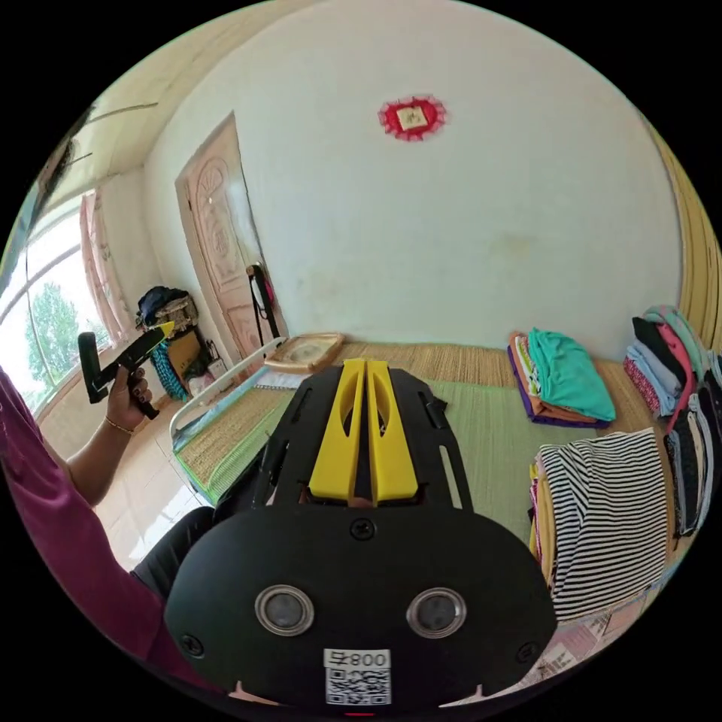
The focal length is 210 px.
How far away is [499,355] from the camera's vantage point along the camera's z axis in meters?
0.870

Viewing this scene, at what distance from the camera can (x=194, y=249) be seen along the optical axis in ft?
4.467

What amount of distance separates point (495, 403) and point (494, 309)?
0.453 meters

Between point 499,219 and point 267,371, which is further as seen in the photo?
point 267,371

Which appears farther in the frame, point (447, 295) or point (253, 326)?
point (253, 326)

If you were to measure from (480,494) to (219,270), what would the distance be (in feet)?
7.098

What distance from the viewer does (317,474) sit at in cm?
6.2

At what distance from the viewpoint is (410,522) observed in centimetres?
4.6

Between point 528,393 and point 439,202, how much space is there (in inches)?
31.64

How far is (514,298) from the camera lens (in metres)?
0.761

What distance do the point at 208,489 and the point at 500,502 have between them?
845 millimetres

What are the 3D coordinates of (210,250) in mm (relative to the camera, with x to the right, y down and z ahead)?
(-1306, -978, 1359)

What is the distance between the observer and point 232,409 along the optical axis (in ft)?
2.845

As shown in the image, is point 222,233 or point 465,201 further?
point 222,233

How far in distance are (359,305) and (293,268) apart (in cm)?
46.7

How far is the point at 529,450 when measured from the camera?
465mm

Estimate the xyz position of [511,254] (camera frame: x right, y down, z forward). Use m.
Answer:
(0.614, -0.458, 0.670)

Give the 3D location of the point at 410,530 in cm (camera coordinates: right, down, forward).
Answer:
(1.2, 4.3, 4.4)

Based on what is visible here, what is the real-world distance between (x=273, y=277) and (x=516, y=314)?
139.7 centimetres

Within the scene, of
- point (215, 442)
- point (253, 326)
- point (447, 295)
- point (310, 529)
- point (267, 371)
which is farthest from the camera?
point (253, 326)

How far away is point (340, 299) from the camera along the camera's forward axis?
1125 millimetres

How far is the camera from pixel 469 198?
0.615 metres

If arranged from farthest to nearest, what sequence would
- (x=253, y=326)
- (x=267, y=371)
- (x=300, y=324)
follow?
1. (x=253, y=326)
2. (x=300, y=324)
3. (x=267, y=371)
